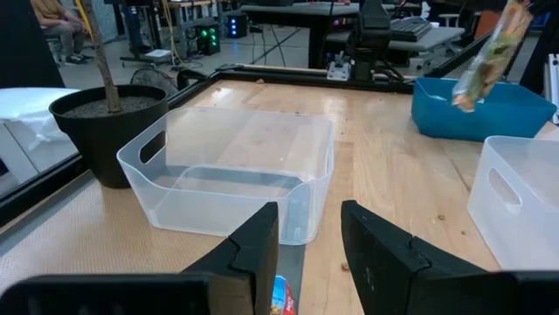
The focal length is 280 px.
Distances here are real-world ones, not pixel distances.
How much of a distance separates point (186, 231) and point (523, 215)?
0.296 metres

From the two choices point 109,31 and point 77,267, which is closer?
point 77,267

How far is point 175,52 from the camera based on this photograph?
354.1 centimetres

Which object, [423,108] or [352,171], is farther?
[423,108]

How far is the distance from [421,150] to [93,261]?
0.434 meters

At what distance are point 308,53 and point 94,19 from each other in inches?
36.60

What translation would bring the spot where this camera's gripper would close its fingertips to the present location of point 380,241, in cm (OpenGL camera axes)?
(1.6, -0.2, 3.6)

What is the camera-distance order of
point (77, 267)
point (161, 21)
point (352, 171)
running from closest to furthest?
point (77, 267) → point (352, 171) → point (161, 21)

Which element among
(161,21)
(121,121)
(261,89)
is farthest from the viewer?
(161,21)

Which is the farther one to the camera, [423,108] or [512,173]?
[423,108]

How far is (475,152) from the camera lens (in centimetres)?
42.6

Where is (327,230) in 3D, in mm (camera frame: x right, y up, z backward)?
(46, -71, -288)

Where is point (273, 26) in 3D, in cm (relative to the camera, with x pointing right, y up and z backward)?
(-3.4, 56.3, -118.7)

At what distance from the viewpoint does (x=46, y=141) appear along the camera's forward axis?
1.195m

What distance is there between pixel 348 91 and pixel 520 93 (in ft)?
1.050

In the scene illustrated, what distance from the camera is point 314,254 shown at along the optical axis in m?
0.262

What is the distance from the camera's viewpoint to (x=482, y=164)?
290 mm

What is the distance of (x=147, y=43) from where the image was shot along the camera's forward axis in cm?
356.1

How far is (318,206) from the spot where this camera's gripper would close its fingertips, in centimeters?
14.3

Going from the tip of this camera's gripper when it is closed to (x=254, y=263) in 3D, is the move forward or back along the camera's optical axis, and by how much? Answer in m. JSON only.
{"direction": "back", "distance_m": 0.047}

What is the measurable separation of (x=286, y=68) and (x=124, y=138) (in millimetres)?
574

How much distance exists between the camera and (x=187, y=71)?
67.2 cm

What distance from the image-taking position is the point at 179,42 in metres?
3.560

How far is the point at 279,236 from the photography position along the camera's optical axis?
0.854ft

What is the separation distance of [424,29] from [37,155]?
166.1 centimetres

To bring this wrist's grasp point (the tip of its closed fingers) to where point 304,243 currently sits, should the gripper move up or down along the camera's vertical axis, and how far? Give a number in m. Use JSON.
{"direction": "down", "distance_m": 0.060}

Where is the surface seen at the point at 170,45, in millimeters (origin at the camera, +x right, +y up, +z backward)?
(-1415, 1457, -3577)
